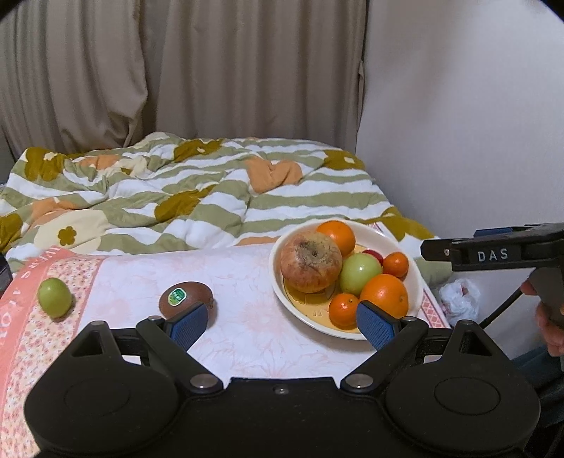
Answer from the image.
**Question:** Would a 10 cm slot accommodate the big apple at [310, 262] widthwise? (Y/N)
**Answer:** Y

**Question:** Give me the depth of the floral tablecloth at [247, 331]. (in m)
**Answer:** 0.28 m

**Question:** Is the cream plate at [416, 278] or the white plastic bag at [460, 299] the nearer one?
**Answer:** the cream plate

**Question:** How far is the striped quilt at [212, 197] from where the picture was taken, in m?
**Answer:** 0.72 m

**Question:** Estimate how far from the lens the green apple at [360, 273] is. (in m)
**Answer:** 0.29 m

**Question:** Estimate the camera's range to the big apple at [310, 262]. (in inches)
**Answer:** 11 in

